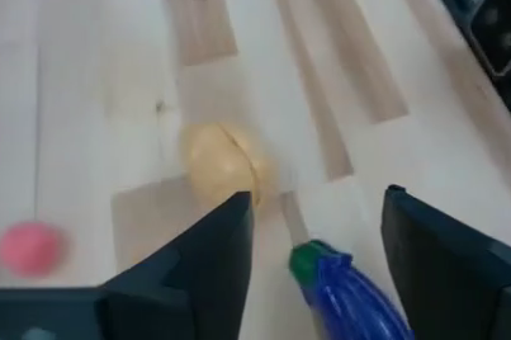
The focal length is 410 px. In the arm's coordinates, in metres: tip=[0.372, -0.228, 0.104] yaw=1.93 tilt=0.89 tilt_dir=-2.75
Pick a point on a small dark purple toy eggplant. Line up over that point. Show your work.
Small dark purple toy eggplant: pixel (355, 300)
Going straight down, the gripper lands at: (307, 279)
Error right in the image ≈ 0.020 m
Error up in the image ≈ -0.010 m
Image right, in the arm's axes = (cos(yaw), sin(yaw)) = (cos(1.93), sin(1.93)) = (-0.352, 0.936)
Image up, in the arm's axes = (-sin(yaw), cos(yaw)) = (-0.936, -0.352)
Move = error right × image right + error up × image up = 0.020 × (-0.352, 0.936) + (-0.010) × (-0.936, -0.352) = (0.002, 0.022) m
New position = tip + move = (0.372, -0.228) + (0.002, 0.022) = (0.374, -0.206) m
Distance to move = √(0.002² + 0.022²) = 0.022 m
Lined up to begin with (within 0.02 m)? 0.022 ≥ 0.02, so no
